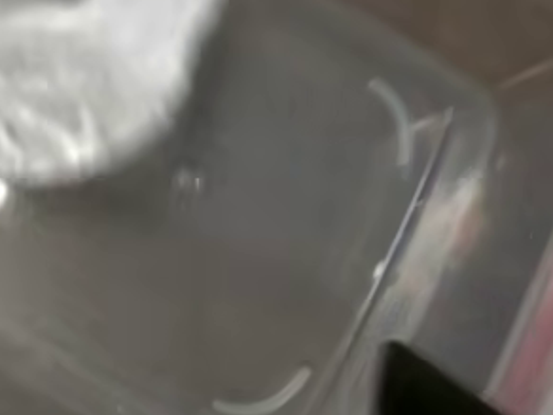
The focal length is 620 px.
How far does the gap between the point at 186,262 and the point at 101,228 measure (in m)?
0.036

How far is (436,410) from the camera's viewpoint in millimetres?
80

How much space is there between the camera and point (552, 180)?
19.2 centimetres

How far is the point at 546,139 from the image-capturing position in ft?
0.675

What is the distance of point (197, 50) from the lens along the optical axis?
24.8cm

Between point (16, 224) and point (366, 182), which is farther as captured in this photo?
point (366, 182)

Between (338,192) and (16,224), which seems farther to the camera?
(338,192)

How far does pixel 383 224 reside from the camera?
0.261 metres

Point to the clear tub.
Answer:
(510,61)

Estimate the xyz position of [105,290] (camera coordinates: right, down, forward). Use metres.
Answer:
(-0.067, 0.033, 0.237)

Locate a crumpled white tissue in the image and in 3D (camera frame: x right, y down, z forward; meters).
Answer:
[17, 80], at (-0.096, -0.047, 0.214)

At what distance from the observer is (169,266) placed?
0.243m

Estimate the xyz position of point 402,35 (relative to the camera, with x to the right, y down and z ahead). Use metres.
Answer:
(0.050, -0.070, 0.257)

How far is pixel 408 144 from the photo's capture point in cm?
26.5

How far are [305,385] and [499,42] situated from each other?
0.145 meters

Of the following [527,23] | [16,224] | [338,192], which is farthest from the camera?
[338,192]

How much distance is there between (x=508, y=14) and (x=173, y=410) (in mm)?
184

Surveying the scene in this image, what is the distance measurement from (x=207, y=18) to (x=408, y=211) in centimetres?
11.3

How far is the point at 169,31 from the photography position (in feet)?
0.735
